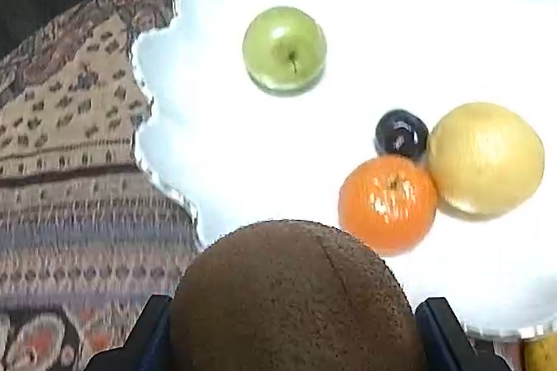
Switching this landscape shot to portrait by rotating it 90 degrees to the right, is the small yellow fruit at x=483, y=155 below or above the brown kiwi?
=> Below
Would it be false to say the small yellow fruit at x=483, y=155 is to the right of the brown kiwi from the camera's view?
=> No
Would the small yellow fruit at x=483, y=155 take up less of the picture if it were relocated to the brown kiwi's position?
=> No
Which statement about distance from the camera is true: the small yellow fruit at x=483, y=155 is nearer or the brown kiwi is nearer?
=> The brown kiwi is nearer
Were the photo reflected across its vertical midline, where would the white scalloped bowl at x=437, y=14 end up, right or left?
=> Left
